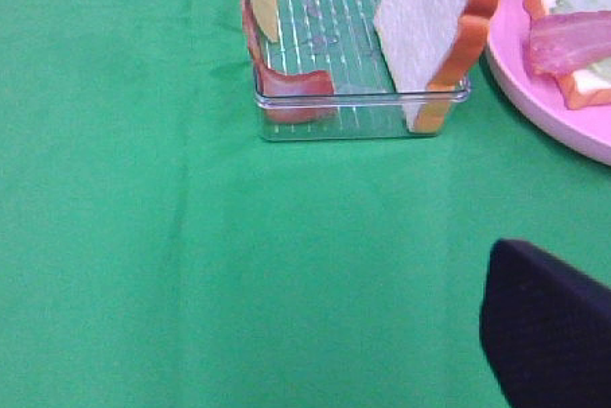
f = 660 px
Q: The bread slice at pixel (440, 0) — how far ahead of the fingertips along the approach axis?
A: It's 295 mm.
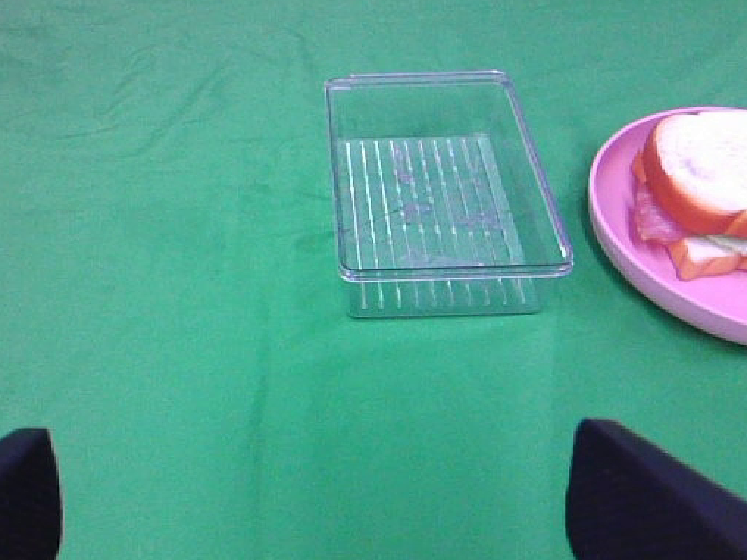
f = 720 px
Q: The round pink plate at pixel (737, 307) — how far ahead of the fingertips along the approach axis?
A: It's 305 mm.
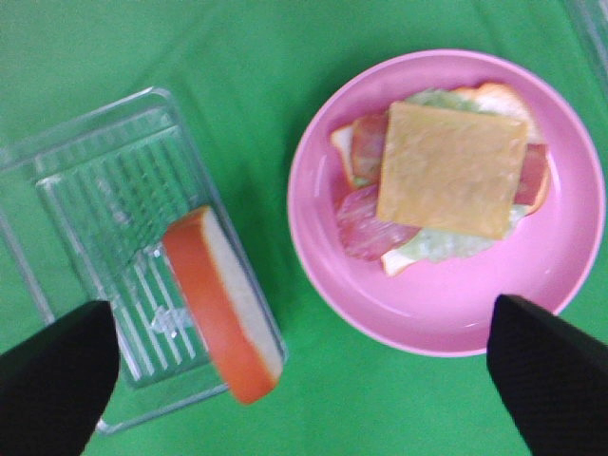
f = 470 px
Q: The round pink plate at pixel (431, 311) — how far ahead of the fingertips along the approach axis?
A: It's 186 mm.
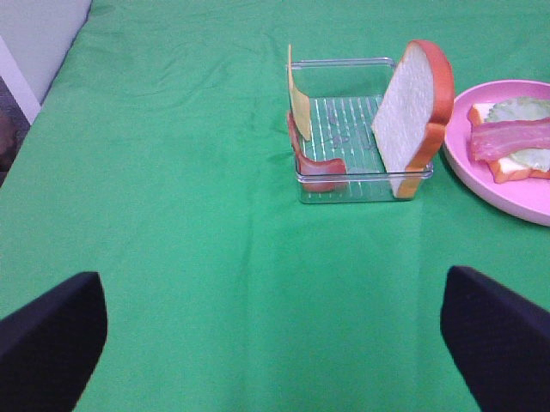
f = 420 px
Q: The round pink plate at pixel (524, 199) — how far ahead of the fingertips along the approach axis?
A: It's 302 mm.
